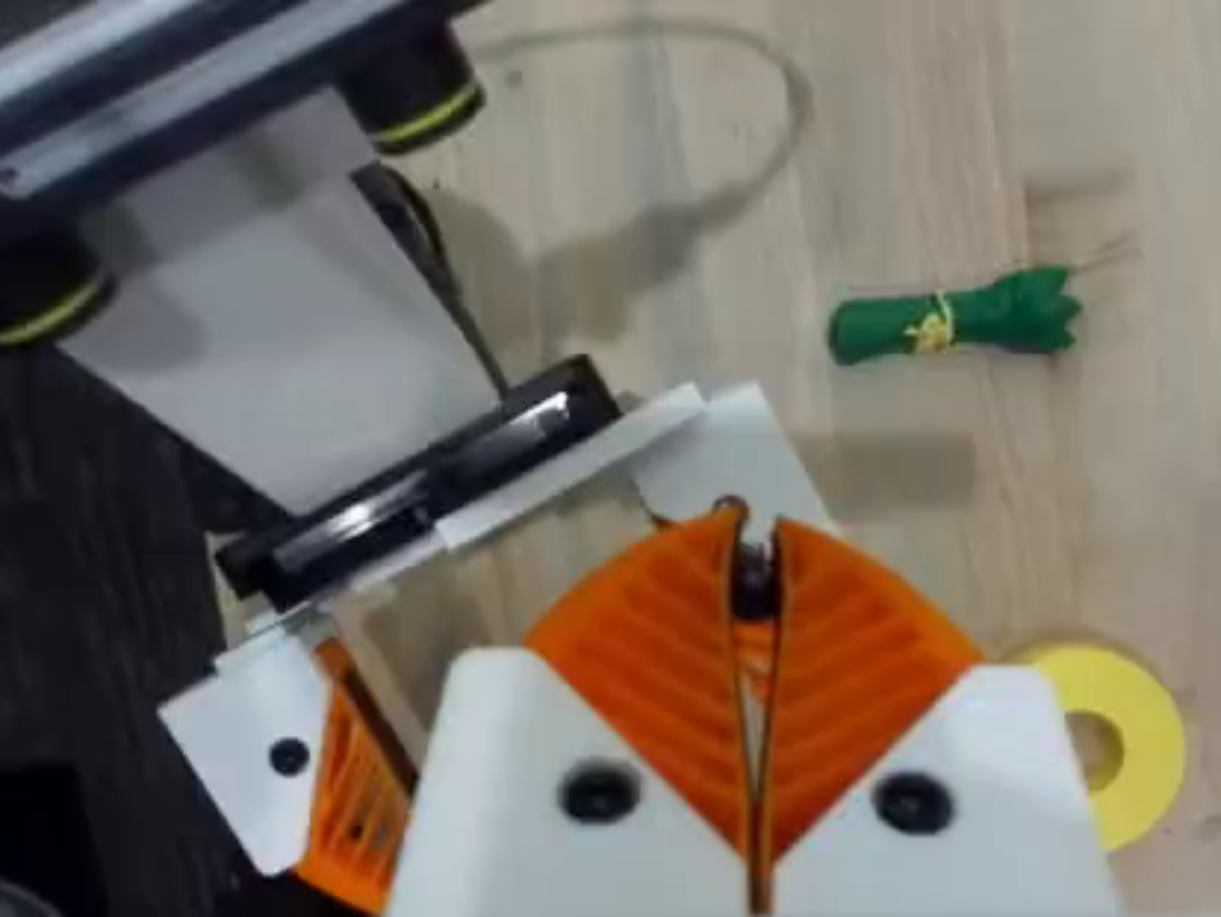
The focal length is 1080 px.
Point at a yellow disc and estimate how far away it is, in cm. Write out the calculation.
Pixel: (1113, 694)
Edges: (1079, 645), (1160, 819)
Apparent span = sqrt((1160 - 1079)^2 + (819 - 645)^2) = 192 px
Physical span: about 8.2 cm
Distance = focal length * physical span / apparent span = 1080 * 8.2 / 192 = 46.1 cm
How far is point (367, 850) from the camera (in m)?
0.287
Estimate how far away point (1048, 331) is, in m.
0.440
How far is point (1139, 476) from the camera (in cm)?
46.2
